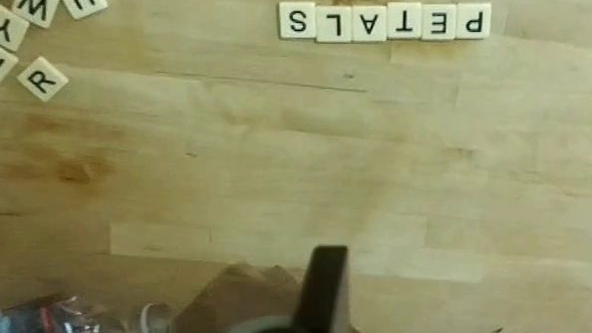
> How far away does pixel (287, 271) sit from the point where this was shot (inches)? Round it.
18 inches.
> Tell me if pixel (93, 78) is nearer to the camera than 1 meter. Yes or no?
Yes.
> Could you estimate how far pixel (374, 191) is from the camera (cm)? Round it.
44 centimeters.
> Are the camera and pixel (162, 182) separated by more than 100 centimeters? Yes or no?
No.
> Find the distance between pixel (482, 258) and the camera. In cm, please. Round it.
46 centimeters.
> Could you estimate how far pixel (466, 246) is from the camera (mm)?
454 millimeters.
